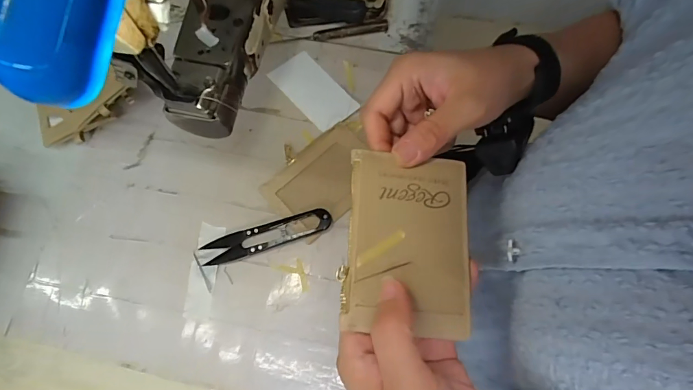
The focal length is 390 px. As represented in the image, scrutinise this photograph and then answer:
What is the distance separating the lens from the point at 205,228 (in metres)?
0.364

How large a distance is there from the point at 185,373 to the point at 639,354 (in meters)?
0.320

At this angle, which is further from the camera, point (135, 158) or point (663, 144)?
point (135, 158)

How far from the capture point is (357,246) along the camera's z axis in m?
0.219

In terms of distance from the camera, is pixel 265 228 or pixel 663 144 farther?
pixel 265 228

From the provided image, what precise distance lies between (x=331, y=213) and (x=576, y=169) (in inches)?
8.13

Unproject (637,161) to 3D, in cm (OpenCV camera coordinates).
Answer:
(17.2, -2.0, 22.8)

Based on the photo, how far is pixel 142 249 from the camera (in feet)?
1.166

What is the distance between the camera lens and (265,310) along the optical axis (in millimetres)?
344

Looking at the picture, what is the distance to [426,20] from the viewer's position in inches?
18.31

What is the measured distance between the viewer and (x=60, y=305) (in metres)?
0.341

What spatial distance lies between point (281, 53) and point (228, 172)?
151mm

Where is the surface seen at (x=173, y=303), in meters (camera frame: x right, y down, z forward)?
(-0.154, 0.097, 0.343)

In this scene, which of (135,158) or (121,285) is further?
(135,158)

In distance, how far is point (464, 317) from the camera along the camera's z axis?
0.219m

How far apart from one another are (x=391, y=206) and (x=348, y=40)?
274 mm

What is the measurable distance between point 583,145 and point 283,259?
256 mm

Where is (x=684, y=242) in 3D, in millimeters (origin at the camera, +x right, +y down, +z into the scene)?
(179, 25, 204)

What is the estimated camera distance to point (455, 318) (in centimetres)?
21.7

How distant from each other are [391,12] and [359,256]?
34.0 centimetres

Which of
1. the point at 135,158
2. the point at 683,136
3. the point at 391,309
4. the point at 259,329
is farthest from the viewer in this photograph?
the point at 135,158

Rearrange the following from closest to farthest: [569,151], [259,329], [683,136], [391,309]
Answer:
1. [391,309]
2. [683,136]
3. [569,151]
4. [259,329]

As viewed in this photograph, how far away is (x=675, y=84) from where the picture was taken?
220 millimetres
